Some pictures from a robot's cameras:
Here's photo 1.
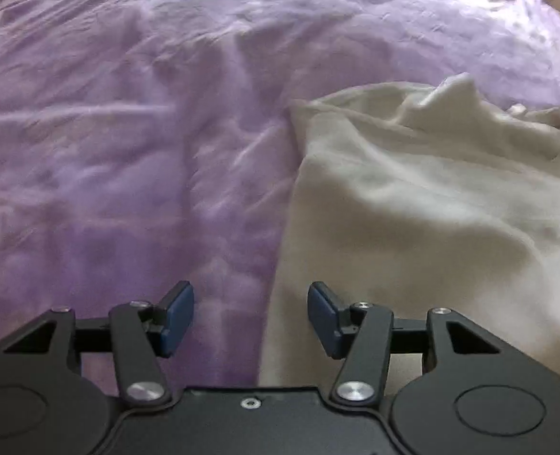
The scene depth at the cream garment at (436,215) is 194 mm.
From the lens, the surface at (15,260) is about 163 mm away.
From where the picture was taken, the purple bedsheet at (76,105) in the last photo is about 242 mm away.
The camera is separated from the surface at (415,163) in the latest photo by 237 mm.
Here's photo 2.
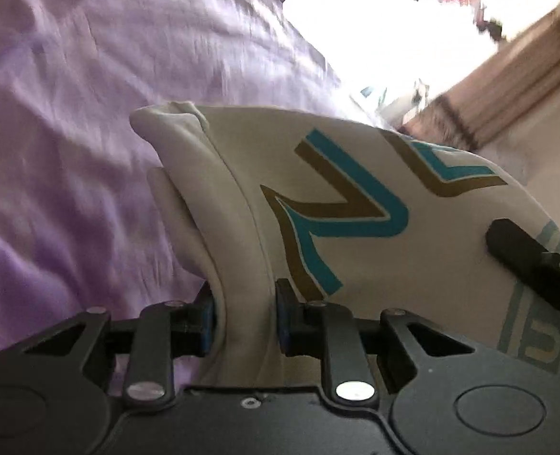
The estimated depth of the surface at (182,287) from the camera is 216 mm.
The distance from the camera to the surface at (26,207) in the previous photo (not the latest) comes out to 183 mm.
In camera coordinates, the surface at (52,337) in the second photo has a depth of 74 mm.
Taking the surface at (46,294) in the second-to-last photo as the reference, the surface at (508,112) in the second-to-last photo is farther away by 153 mm.
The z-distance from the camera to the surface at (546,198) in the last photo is 1672 mm.
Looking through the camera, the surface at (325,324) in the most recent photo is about 95 mm away.
